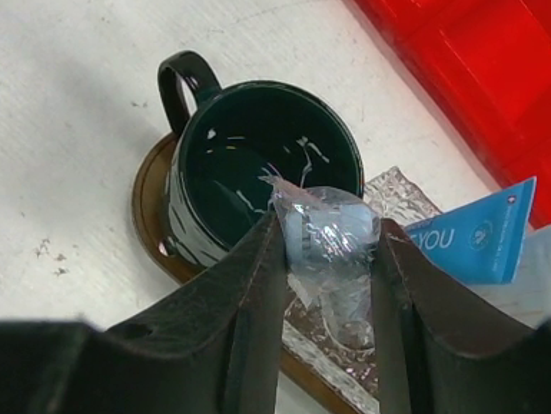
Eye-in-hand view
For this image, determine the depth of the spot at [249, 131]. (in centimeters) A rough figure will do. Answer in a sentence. In this image, the depth of the spot at [249, 131] is roughly 31 cm.
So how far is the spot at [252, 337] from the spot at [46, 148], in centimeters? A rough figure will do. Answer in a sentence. The actual distance between the spot at [252, 337] and the spot at [46, 148] is close to 29 cm.
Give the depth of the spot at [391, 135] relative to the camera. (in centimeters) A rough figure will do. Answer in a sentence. The camera sees the spot at [391, 135] at a depth of 41 cm.
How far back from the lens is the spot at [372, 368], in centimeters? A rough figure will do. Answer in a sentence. In this image, the depth of the spot at [372, 368] is roughly 26 cm.
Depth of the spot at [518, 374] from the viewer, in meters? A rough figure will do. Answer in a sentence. From the lens, the spot at [518, 374] is about 0.04 m away.
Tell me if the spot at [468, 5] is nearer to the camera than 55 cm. yes
